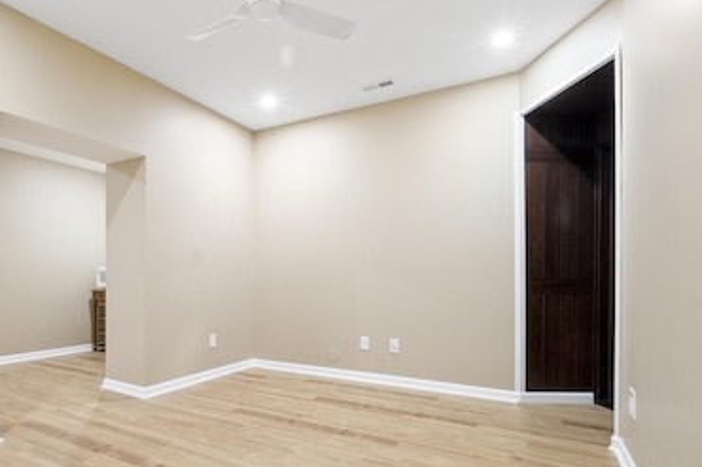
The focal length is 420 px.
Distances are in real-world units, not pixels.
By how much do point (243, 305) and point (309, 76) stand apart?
89.1 inches

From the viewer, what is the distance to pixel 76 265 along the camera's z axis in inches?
199

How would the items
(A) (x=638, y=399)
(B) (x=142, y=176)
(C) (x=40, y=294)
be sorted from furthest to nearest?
(C) (x=40, y=294) > (B) (x=142, y=176) > (A) (x=638, y=399)

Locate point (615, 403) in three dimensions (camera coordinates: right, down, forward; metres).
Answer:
(1.45, 1.00, 2.64)

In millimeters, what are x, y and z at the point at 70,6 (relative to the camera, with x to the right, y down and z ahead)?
(-1687, -1338, 2427)

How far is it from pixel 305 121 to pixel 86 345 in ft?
13.3

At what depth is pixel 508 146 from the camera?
12.2 ft

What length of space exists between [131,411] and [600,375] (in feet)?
11.6

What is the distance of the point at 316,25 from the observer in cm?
244

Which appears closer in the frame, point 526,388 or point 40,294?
point 526,388

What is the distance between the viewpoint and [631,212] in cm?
238

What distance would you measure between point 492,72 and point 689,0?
2157 mm

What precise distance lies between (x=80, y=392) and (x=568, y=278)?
13.3 ft

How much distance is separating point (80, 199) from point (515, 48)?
16.9 ft

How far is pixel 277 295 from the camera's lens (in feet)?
14.4

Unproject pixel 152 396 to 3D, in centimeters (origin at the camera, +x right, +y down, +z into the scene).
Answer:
(-162, 132, 304)

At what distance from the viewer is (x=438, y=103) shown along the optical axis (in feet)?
13.1

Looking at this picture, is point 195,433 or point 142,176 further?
point 142,176

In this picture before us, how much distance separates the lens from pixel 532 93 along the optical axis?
3580mm

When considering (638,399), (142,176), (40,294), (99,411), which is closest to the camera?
(638,399)

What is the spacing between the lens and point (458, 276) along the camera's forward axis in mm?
3738

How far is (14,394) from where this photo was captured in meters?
2.92

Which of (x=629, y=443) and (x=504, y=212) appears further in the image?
(x=504, y=212)
